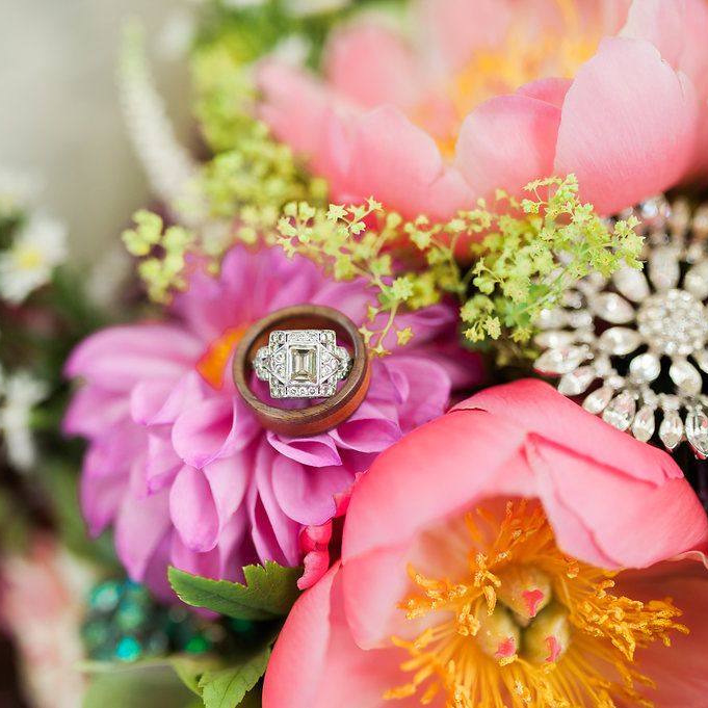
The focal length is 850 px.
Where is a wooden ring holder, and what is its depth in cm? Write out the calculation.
Position in the image: (315, 411)
Endpoints: (283, 309), (324, 431)
Size in the image = √((324 − 283)² + (431 − 309)²) = 129 px
True size ≈ 2.2 cm
Distance from the camera = focal length × true size / size in the image = 850 × 2.2 / 129 = 14.5 cm
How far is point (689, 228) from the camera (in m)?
0.160
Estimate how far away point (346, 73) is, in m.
0.210
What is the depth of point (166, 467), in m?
0.151
